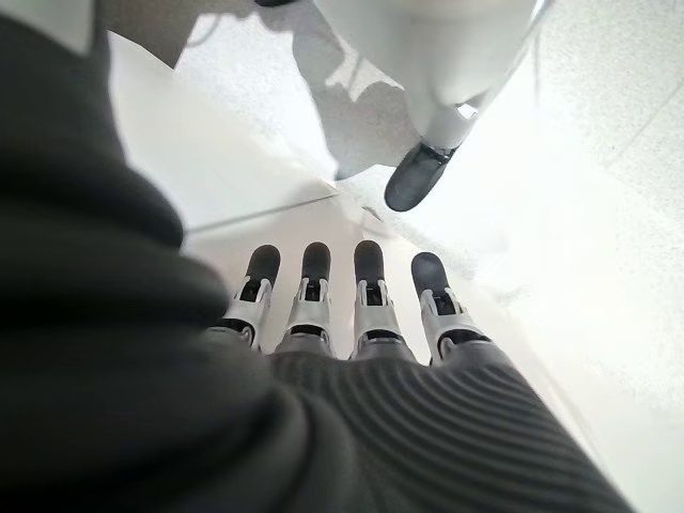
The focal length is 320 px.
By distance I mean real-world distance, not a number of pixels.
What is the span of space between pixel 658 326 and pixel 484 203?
0.30m

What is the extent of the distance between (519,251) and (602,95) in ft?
0.78

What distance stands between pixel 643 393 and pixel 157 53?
0.97 meters

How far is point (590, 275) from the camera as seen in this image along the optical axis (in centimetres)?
47.0

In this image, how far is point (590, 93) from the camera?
1.442 ft

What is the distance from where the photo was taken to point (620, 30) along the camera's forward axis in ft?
1.36

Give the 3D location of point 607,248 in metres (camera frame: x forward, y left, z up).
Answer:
(0.462, -0.428, 0.015)

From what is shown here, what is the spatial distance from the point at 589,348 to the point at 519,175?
0.28 m

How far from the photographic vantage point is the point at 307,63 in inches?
20.07

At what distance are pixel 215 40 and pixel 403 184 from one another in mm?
400

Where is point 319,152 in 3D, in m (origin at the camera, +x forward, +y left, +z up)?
(0.524, -0.007, 0.175)

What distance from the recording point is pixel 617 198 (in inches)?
17.81

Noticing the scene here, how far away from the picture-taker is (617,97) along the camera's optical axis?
17.04 inches

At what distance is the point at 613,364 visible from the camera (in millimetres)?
472

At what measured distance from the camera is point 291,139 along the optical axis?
21.02 inches

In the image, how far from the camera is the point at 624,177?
0.45m

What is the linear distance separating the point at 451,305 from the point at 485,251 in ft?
1.50

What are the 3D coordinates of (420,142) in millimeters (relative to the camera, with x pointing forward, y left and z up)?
(486, -161, 177)
